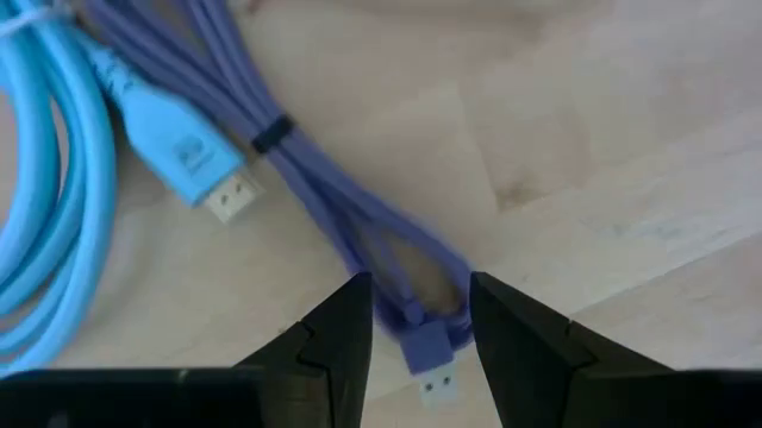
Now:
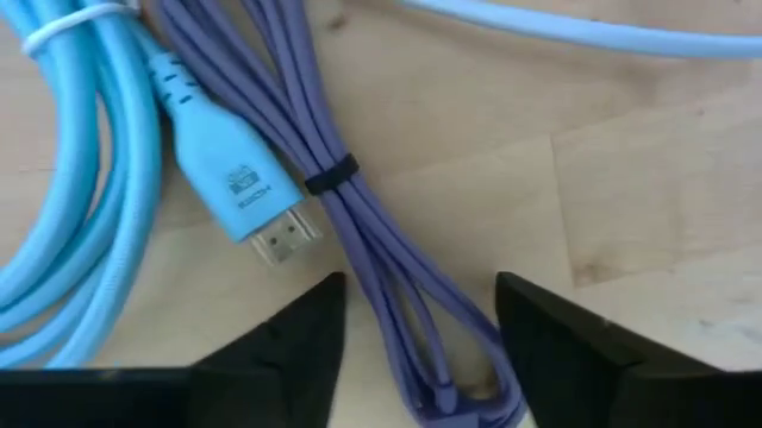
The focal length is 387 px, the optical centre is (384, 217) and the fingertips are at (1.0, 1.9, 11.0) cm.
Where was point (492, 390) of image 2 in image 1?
[455, 304]
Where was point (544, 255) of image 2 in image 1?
[469, 187]
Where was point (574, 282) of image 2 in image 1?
[499, 207]
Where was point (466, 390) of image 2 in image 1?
[433, 309]
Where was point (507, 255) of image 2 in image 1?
[442, 190]
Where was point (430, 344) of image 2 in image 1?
[391, 270]
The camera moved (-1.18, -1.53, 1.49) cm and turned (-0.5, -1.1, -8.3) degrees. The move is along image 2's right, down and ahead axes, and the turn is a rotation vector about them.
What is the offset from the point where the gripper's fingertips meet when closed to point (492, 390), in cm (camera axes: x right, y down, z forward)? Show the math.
In image 1: (455, 304)
Lens distortion: small
Without the rotation = (455, 304) rotated by (0.5, 1.1, 8.3) degrees = (449, 311)
Disparity in y = 311 - 390 = -79 px
Pixels from centre = 311 - 217 = 94 px
Depth = (focal length * move down - pixels from centre * move ahead) / disparity = (387 * (-1.53) - 94 * 1.49) / (-79) = (-592.11 - 140.06) / (-79) = -732.17 / (-79) = 9.3 cm
Right of the camera = (x - centre x) * depth / focal length = (492 - 384) * 9.3 / 387 = 2.6 cm
Down from the camera = (y - centre y) * depth / focal length = (390 - 217) * 9.3 / 387 = 4.2 cm
Offset = (right, down, depth) - fingertips = (2.6, 4.2, 9.3) - (1.0, 1.9, 11.0) = (1.6, 2.3, -1.7) cm
Would closing now pinch that exact spot? maybe
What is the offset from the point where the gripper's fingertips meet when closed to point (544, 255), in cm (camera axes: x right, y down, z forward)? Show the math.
In image 1: (469, 187)
Lens distortion: small
Without the rotation = (469, 187) rotated by (0.5, 1.1, 8.3) degrees = (481, 197)
Disparity in x = 481 - 544 = -63 px
Pixels from centre = 481 - 384 = 97 px
Depth = (focal length * move right - pixels from centre * move ahead) / disparity = (387 * (-1.18) - 97 * 1.49) / (-63) = (-456.66 - 144.53) / (-63) = -601.19 / (-63) = 9.5 cm
Right of the camera = (x - centre x) * depth / focal length = (544 - 384) * 9.5 / 387 = 3.9 cm
Down from the camera = (y - centre y) * depth / focal length = (255 - 217) * 9.5 / 387 = 0.9 cm
Offset = (right, down, depth) - fingertips = (3.9, 0.9, 9.5) - (1.0, 1.9, 11.0) = (2.9, -1.0, -1.5) cm
Would closing now pinch that exact spot? maybe
